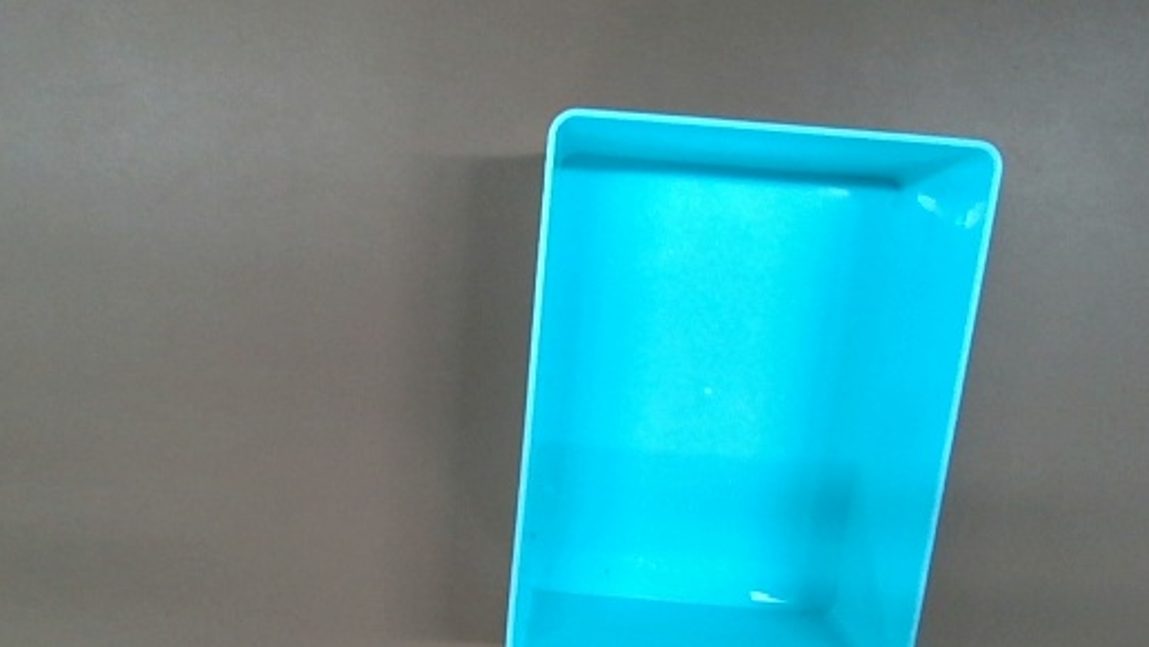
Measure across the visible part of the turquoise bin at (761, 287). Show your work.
True size ≈ 25.9 cm
Edges: (529, 385), (955, 420)
Size in pixels = sqrt((955 - 529)^2 + (420 - 385)^2) = 427 px
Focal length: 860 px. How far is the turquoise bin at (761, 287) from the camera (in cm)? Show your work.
Depth = focal length * true size / size in pixels = 860 * 25.9 / 427 = 52.2 cm
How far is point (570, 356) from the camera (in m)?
0.580
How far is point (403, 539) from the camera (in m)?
0.609
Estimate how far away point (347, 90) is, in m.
0.553
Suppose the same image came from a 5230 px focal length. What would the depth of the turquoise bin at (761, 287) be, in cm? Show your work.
Depth = focal length * true size / size in pixels = 5230 * 25.9 / 427 = 317.2 cm
